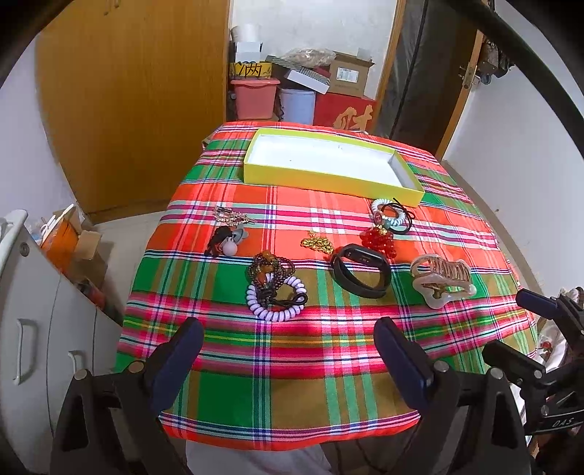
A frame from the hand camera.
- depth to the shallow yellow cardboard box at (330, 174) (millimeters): 291
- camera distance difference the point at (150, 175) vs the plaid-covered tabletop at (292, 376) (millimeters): 619
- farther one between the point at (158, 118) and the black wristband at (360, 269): point at (158, 118)
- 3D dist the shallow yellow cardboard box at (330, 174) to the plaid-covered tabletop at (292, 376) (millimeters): 250
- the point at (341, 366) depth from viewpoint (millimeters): 170
